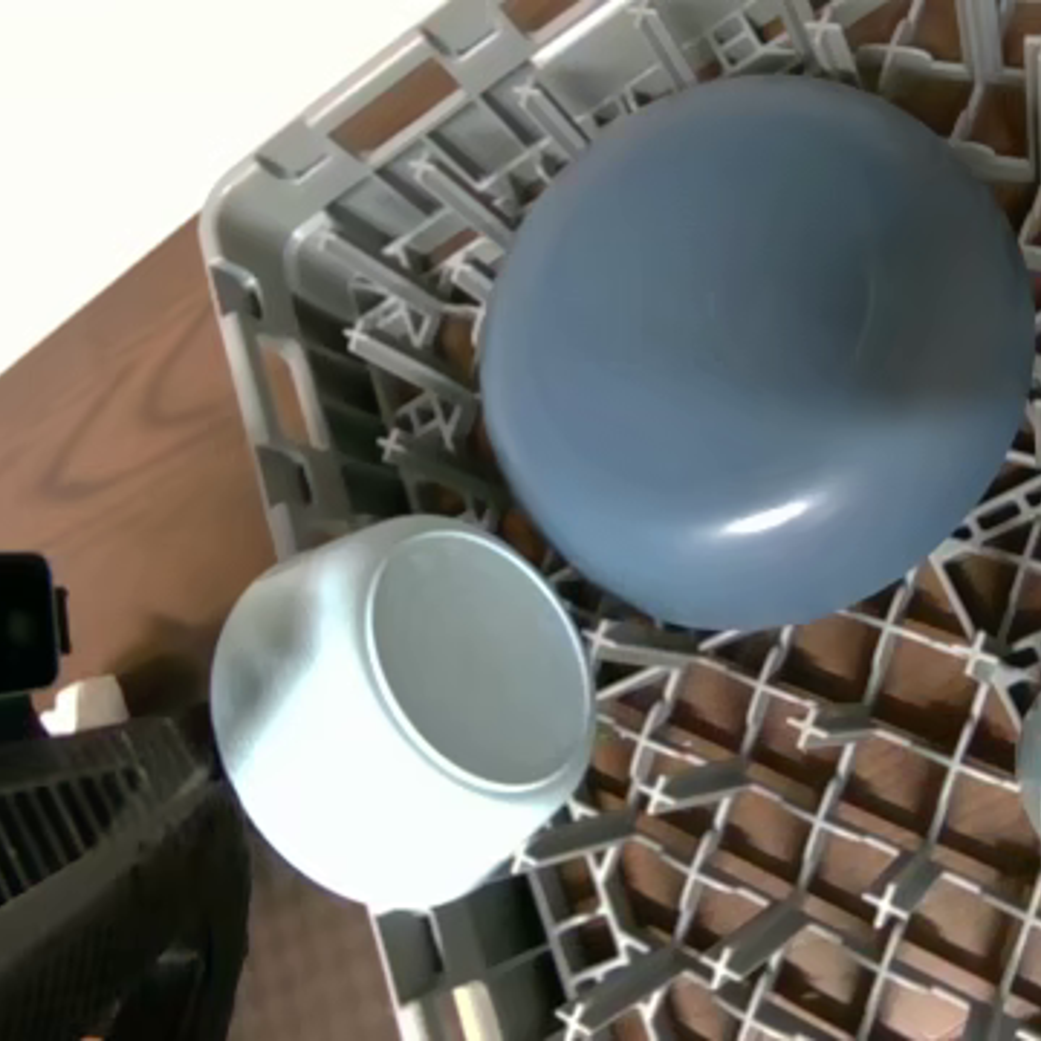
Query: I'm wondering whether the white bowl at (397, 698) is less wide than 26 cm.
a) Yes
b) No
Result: a
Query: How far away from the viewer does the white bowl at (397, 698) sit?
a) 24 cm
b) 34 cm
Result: a
